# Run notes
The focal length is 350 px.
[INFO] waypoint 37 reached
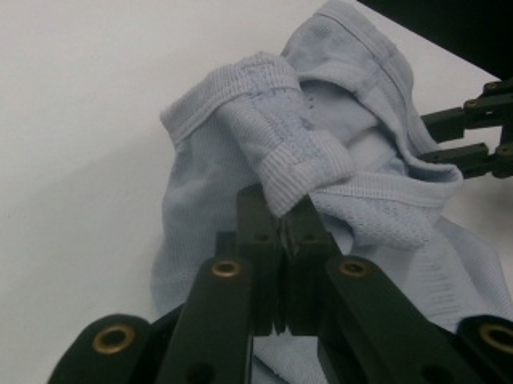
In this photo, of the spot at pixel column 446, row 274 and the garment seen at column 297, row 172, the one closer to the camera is the garment seen at column 297, row 172.
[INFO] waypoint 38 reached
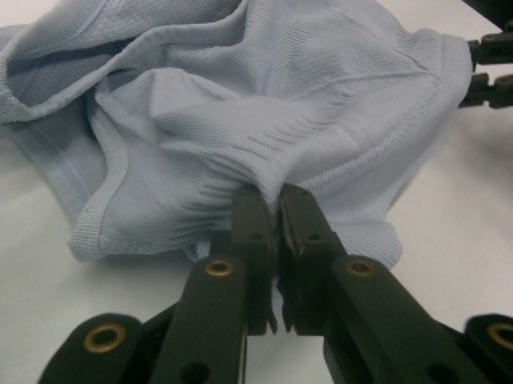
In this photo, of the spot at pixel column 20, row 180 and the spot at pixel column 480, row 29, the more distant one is the spot at pixel column 480, row 29.
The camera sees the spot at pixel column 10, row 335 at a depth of 13.0 centimeters.
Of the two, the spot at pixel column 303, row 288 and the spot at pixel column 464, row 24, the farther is the spot at pixel column 464, row 24.
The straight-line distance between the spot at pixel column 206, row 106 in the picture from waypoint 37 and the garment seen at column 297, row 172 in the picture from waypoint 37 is 4.1 centimeters.
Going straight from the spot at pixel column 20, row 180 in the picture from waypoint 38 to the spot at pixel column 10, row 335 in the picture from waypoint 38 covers 7.2 centimeters.
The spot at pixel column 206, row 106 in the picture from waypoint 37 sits 11.7 centimeters from the camera.
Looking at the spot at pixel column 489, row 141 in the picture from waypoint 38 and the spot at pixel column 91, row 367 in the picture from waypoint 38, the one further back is the spot at pixel column 489, row 141 in the picture from waypoint 38.
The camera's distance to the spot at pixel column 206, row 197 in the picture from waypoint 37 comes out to 12.8 centimeters.
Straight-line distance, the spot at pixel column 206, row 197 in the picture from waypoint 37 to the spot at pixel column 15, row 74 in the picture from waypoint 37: 21.1 centimeters.
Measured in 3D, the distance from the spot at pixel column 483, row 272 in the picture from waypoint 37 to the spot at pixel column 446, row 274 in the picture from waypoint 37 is 4.1 centimeters.
